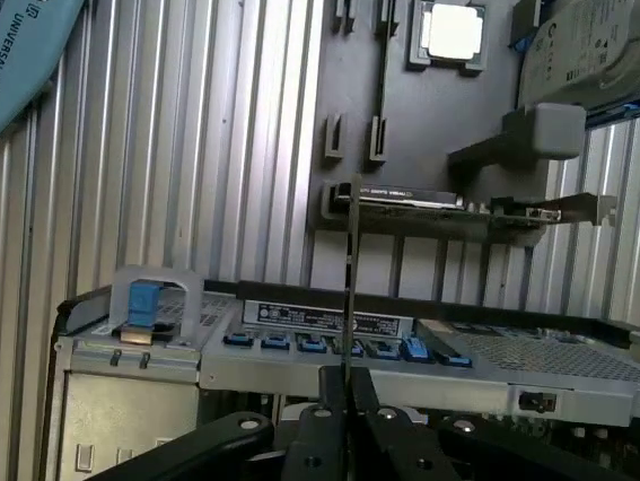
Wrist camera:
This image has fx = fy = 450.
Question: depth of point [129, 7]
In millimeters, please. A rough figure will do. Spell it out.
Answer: Three hundred sixty-eight millimetres.

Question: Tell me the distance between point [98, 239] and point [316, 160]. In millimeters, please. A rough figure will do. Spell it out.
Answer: One hundred ninety-seven millimetres.

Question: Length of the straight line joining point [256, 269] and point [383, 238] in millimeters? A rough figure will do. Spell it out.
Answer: One hundred fourteen millimetres.

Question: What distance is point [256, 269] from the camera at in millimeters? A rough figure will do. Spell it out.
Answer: Three hundred eighty-four millimetres.

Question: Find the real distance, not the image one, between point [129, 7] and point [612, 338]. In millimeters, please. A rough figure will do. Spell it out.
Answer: Four hundred eighty-five millimetres.

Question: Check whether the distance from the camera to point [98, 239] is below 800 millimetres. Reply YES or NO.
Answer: YES.

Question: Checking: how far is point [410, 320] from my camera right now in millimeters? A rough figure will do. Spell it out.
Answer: Three hundred seventy-eight millimetres.

